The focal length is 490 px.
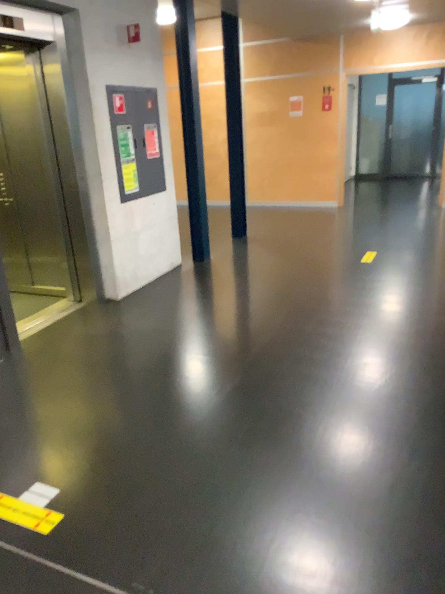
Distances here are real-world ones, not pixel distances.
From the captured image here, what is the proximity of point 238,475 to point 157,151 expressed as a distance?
3534mm

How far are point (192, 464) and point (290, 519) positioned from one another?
53cm

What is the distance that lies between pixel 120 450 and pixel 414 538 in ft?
4.37

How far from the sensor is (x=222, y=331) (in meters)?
3.62

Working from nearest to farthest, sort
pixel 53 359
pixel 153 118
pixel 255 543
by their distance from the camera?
1. pixel 255 543
2. pixel 53 359
3. pixel 153 118

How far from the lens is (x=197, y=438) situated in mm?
2410

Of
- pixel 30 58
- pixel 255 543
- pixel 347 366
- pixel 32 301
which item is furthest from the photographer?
pixel 32 301

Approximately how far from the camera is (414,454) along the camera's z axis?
220cm

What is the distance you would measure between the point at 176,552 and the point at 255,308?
95.3 inches

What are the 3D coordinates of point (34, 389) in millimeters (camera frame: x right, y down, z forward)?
(-1129, 600, 2941)

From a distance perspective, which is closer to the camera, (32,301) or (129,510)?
(129,510)

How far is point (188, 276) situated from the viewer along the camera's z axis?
4.91 meters

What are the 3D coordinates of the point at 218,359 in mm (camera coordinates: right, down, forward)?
(-24, 456, 3207)

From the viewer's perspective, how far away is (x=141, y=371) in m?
3.11

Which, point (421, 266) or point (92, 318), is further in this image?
point (421, 266)

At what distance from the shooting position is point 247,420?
99.9 inches

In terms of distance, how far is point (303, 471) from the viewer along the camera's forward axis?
215 cm

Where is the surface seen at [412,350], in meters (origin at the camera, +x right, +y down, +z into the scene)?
(1.24, 0.39, 3.17)

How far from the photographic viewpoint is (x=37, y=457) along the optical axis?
2.33 metres

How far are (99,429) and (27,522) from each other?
0.63m

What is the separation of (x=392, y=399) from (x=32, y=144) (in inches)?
138

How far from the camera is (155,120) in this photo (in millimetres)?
4746

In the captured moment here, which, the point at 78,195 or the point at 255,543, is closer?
the point at 255,543
